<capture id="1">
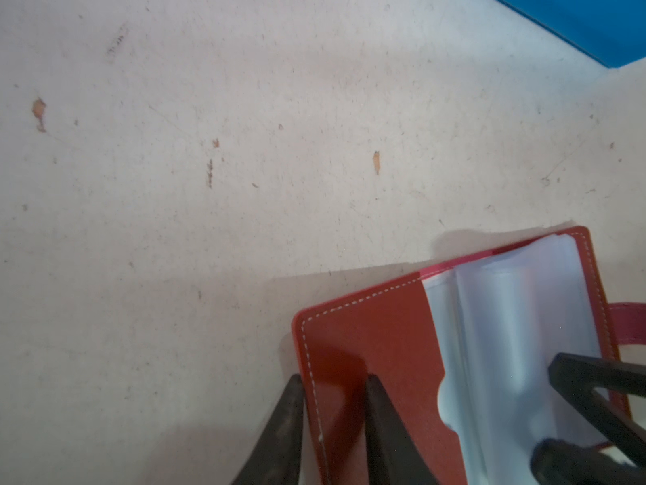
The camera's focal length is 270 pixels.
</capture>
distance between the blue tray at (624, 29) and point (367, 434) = 0.210 meters
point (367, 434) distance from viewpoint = 0.089 meters
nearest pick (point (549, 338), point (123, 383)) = point (123, 383)
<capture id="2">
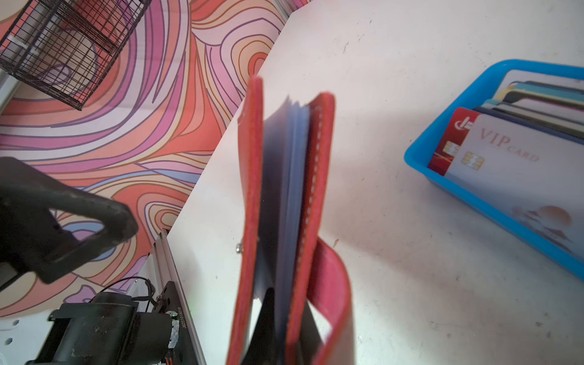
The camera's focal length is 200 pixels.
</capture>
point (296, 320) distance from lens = 0.062 meters
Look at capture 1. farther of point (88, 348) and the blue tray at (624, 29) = the blue tray at (624, 29)
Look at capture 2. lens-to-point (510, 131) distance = 0.121 meters
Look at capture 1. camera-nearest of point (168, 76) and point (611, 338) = point (168, 76)
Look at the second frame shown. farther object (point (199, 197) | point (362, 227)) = point (199, 197)
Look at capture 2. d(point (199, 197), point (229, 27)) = 0.449 meters
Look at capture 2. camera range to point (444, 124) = 0.160 meters
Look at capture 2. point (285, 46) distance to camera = 0.541 meters
